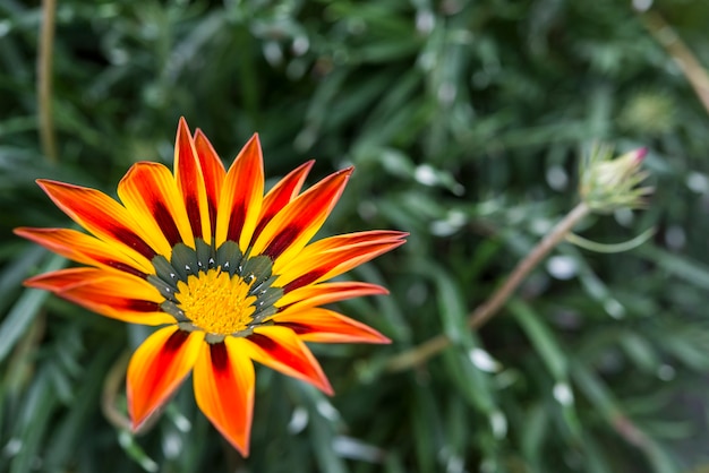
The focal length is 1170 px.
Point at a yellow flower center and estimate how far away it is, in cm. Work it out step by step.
Position in the image: (216, 301)
Edge pixels: (177, 287), (253, 315)
Apparent span = √((253 - 177)² + (315 - 287)²) = 81 px
True span ≈ 1.5 cm
Distance = focal length · true span / apparent span = 1170 · 1.5 / 81 = 21.7 cm
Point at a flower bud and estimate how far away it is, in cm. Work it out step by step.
Position in the image: (613, 180)
Edge pixels: (579, 186), (647, 174)
Apparent span = √((647 - 579)² + (186 - 174)²) = 69 px
True span ≈ 1.6 cm
Distance = focal length · true span / apparent span = 1170 · 1.6 / 69 = 27.1 cm
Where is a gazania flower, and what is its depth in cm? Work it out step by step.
Position in the image: (213, 275)
Edge pixels: (16, 231), (386, 340)
Apparent span = √((386 - 16)² + (340 - 231)²) = 386 px
True span ≈ 7.0 cm
Distance = focal length · true span / apparent span = 1170 · 7.0 / 386 = 21.2 cm
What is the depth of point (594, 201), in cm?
27.7
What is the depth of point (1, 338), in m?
0.316
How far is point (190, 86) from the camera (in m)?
0.411
